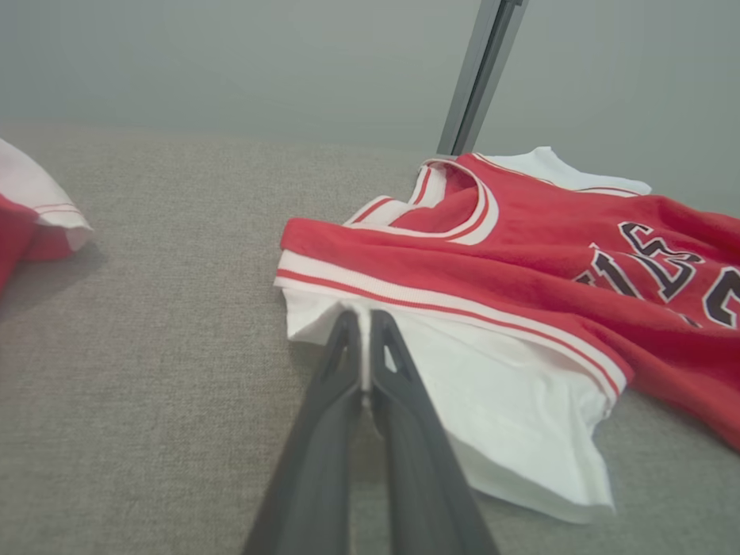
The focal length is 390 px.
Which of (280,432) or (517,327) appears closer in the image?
(280,432)

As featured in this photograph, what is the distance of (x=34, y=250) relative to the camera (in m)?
0.166

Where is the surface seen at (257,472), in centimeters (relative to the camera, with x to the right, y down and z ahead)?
(-3.7, 6.3, 12.4)

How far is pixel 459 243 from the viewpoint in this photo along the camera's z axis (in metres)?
0.197

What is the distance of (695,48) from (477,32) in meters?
0.372

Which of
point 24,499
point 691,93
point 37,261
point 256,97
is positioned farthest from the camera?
point 691,93

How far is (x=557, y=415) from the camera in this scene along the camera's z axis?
14.3 cm

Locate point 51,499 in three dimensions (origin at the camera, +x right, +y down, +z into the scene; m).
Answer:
(-0.094, 0.065, 0.108)

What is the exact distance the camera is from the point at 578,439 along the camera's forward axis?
138 mm

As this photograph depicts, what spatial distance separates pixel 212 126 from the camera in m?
0.566

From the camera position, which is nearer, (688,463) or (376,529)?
(376,529)

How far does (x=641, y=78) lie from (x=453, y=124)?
0.318 metres

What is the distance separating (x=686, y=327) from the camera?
0.543 feet

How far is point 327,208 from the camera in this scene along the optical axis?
24.4 centimetres

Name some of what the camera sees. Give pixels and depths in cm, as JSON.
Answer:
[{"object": "white sleeve", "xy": [499, 403], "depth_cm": 14.2}]

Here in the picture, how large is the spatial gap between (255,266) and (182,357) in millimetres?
59

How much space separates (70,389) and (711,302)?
12.28 inches

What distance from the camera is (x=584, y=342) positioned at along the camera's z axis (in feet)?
0.526
